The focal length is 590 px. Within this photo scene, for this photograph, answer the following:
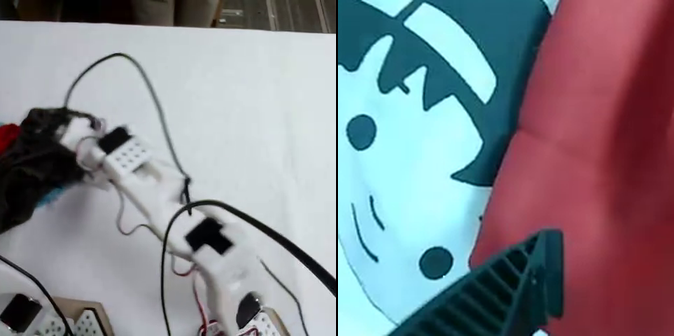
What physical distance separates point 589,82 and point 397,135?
0.072 metres

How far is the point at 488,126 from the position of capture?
198mm

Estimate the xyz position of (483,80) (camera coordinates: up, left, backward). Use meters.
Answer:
(0.029, 0.007, -0.197)

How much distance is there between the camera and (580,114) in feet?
0.580

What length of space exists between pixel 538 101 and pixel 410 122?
4.9 centimetres

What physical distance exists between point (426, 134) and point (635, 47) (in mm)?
77

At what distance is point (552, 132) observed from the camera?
0.592 feet

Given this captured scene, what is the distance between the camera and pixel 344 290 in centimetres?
29.6

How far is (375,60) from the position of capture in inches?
8.36

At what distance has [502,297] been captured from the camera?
111 millimetres

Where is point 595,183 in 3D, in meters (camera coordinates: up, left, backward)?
(-0.005, -0.027, -0.176)

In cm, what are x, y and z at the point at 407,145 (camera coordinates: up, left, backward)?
(0.8, 3.3, -20.9)

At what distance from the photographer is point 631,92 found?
0.171m

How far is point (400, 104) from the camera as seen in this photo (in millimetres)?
209

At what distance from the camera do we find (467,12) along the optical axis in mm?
198

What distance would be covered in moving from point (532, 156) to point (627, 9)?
0.171 feet
